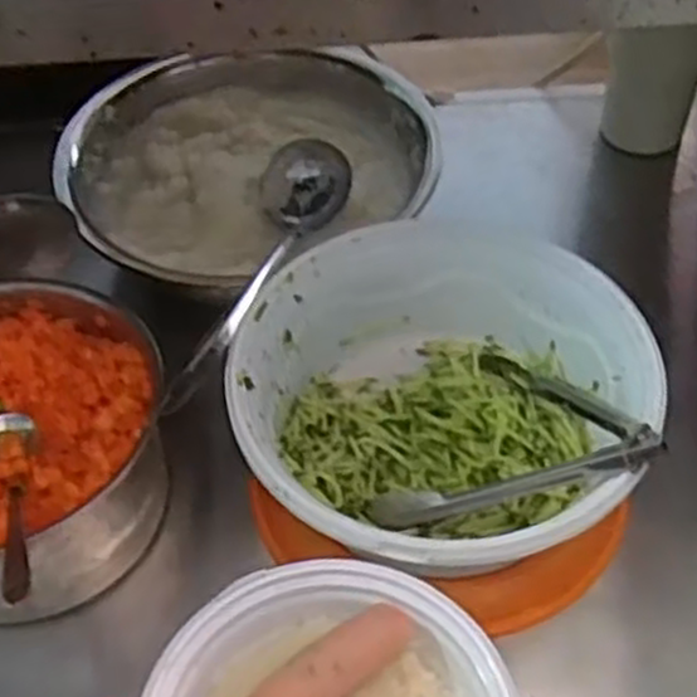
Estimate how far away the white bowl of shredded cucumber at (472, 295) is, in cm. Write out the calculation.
Endpoints: (224, 396), (666, 396)
Real span ~ 26.6 cm
Span in pixels = 666 - 224 = 442 px
Focal length ~ 980 px
Distance = focal length * real span / span in pixels = 980 * 26.6 / 442 = 59.0 cm
